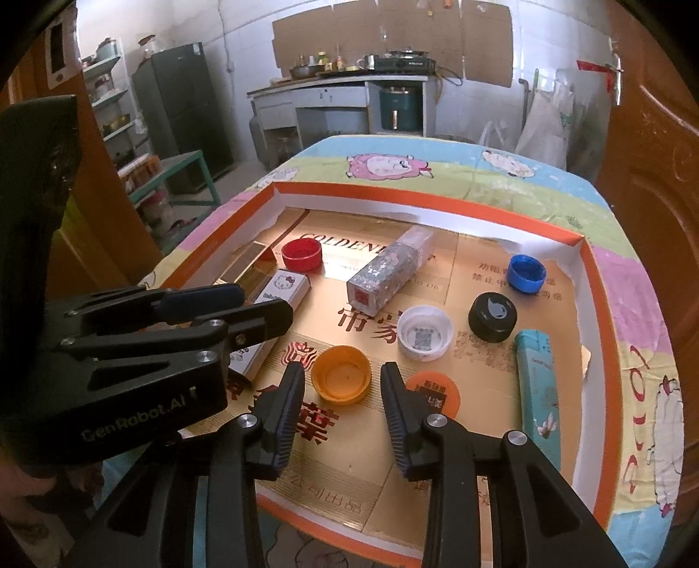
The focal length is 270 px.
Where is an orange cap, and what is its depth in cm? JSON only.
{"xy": [342, 374], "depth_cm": 13.6}
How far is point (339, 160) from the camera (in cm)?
36.7
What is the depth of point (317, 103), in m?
1.316
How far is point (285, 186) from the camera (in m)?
0.253
